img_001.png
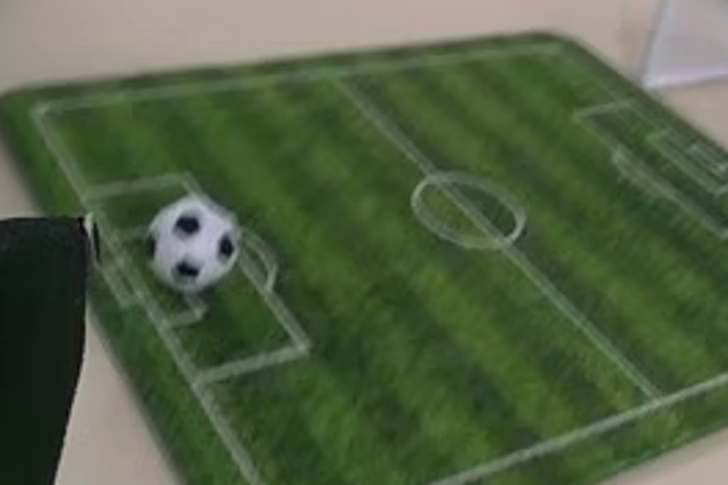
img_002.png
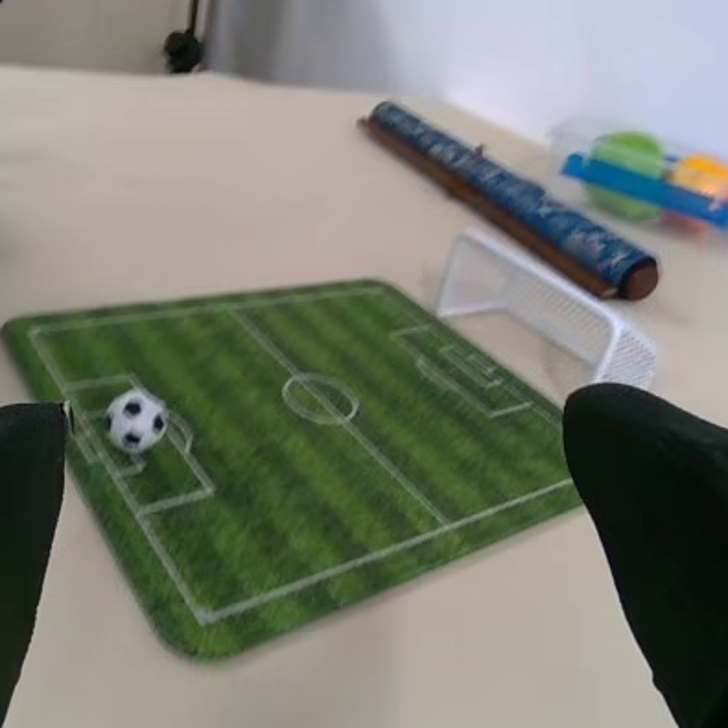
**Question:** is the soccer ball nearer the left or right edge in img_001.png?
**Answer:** Left

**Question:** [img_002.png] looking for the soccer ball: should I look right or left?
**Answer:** Left

